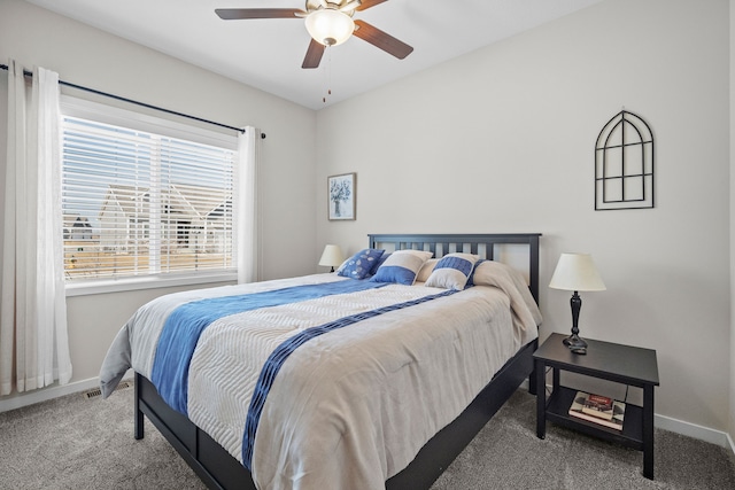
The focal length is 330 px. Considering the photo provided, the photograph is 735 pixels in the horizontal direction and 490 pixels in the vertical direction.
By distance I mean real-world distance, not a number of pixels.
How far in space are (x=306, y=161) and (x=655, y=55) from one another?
11.1ft

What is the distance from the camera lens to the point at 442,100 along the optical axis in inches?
125

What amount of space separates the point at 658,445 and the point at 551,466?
0.76 meters

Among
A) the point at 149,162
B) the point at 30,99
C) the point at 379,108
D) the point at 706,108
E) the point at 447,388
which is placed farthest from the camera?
the point at 379,108

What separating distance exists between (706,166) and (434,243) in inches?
74.5

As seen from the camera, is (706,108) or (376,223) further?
(376,223)

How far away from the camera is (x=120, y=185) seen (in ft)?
9.32

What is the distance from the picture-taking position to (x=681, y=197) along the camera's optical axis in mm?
2059

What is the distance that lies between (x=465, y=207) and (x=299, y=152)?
224cm

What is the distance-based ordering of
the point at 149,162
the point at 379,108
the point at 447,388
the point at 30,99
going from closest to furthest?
the point at 447,388, the point at 30,99, the point at 149,162, the point at 379,108

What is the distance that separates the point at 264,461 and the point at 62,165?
2.80 m

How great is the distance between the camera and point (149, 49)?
294 cm

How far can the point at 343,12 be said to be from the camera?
1.91 meters

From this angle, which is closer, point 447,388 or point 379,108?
point 447,388

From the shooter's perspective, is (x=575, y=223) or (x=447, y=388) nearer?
(x=447, y=388)

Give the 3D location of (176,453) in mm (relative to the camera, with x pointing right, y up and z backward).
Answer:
(-1050, -1148, -1838)

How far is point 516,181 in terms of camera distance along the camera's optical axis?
272 cm

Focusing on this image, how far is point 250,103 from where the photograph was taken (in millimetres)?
3678

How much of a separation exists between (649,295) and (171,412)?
2898mm

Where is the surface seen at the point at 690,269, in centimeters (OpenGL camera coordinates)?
(197, -15, -204)

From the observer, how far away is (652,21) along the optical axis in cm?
216

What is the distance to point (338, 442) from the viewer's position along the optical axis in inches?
38.3

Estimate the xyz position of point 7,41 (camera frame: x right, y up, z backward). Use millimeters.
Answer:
(-2483, 1402, -2309)
